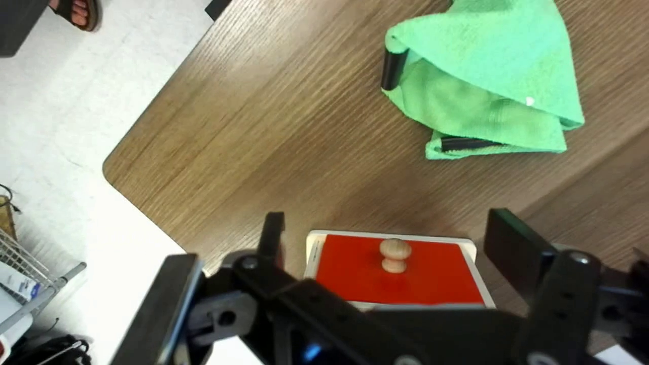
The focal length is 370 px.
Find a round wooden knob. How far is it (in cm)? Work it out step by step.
Pixel: (395, 249)
Edge pixels: (380, 249), (410, 249)
Apparent size = 410 - 380 = 30 px
Actual size ≈ 2.4 cm
Depth = focal length * actual size / apparent size = 370 * 2.4 / 30 = 29.6 cm
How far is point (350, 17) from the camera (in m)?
0.29
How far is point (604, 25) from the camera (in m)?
0.27
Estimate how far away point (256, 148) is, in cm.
33.8
